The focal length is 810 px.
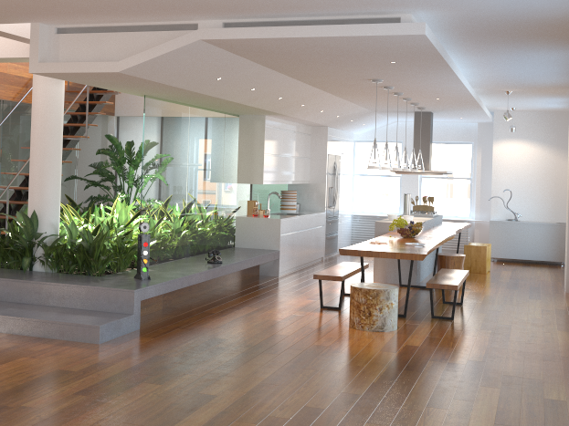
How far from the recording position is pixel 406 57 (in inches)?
282

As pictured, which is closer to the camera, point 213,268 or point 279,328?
point 279,328

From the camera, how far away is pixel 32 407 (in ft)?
16.2

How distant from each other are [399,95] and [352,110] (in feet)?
8.09

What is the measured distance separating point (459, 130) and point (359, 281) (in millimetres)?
5524

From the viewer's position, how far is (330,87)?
9.80 meters

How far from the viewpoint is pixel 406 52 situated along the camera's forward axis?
6836mm

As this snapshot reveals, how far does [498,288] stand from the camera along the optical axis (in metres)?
11.1

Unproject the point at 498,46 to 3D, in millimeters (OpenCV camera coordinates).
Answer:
(1989, -1549, 7530)

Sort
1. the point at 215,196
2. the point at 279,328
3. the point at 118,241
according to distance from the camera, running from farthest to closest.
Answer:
the point at 215,196 > the point at 118,241 > the point at 279,328

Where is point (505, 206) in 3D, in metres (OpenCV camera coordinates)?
(3.95, -0.12, 14.66)

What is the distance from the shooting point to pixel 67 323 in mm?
6808

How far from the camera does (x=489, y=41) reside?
7.24 m

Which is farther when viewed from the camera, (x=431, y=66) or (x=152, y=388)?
(x=431, y=66)

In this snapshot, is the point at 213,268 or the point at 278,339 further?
the point at 213,268

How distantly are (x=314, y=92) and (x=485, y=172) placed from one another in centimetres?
626

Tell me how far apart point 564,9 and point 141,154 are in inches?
273

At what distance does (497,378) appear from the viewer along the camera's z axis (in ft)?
20.2

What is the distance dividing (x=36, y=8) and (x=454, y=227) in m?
8.00

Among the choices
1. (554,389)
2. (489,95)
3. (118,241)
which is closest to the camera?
(554,389)

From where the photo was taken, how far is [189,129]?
32.5 ft

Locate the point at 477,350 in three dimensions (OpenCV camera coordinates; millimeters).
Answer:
(1645, 1174, 7084)

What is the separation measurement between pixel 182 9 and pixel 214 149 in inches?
181
